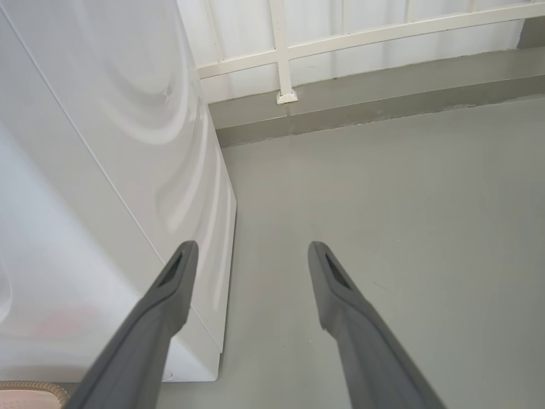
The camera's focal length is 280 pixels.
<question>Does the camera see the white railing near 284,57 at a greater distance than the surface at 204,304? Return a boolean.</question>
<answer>True</answer>
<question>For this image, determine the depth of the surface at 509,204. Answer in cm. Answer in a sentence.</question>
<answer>The range from the camera to the surface at 509,204 is 60.4 centimeters.</answer>
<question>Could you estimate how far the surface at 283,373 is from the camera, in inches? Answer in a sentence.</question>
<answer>Along the camera's viewing axis, the surface at 283,373 is 16.9 inches out.</answer>
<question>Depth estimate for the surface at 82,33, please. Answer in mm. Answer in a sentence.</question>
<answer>The camera is separated from the surface at 82,33 by 194 millimeters.</answer>
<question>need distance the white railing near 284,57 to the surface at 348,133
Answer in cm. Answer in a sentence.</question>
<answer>The segment joining the white railing near 284,57 and the surface at 348,133 has a length of 31.5 centimeters.</answer>
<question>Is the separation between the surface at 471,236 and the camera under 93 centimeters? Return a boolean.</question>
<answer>True</answer>
